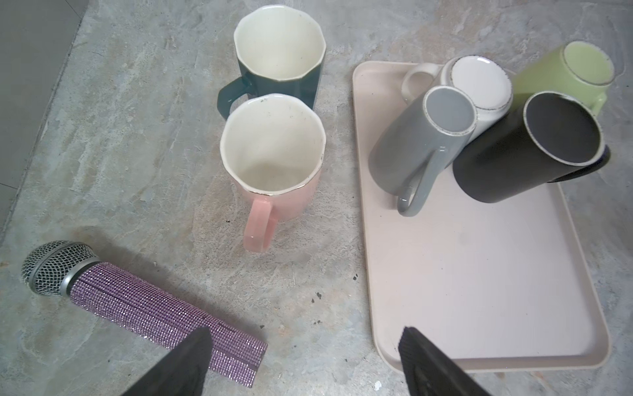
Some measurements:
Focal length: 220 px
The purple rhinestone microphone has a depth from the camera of 20.1 centimeters.
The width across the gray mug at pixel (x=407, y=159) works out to 6.9 centimeters.
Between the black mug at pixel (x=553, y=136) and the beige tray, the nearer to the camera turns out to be the black mug.
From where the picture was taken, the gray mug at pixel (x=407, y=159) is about 23.0 centimeters away.
